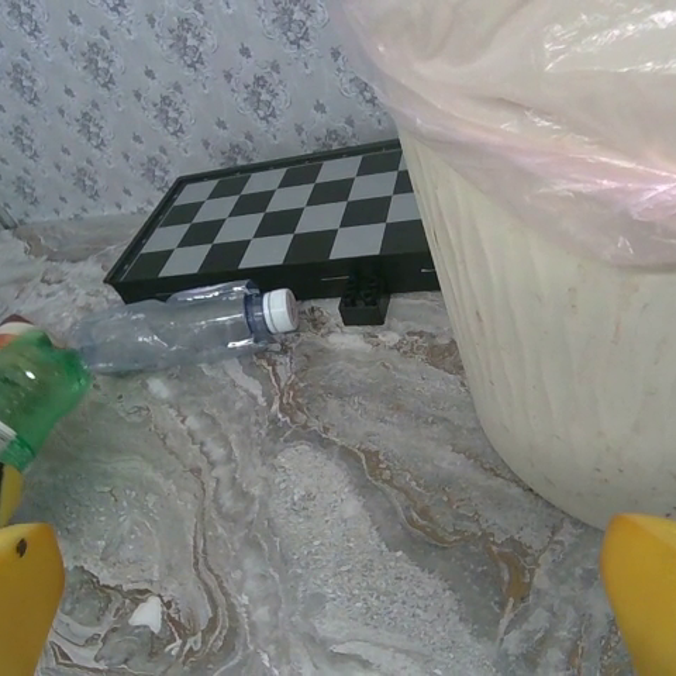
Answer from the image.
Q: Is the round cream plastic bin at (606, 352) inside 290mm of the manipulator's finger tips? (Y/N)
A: Y
